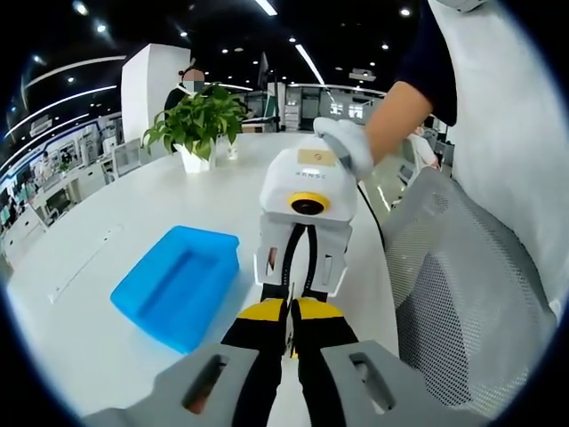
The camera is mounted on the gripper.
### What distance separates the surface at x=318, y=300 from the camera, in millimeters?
147 millimeters.

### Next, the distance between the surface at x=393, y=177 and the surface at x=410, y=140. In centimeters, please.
They're about 148.4 centimeters apart.

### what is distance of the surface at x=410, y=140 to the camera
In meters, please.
About 1.607 meters from the camera.

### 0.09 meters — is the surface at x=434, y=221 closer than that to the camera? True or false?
False

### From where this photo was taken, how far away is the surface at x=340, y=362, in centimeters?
I'd estimate 4.6 centimeters.

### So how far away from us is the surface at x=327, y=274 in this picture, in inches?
Roughly 6.1 inches.

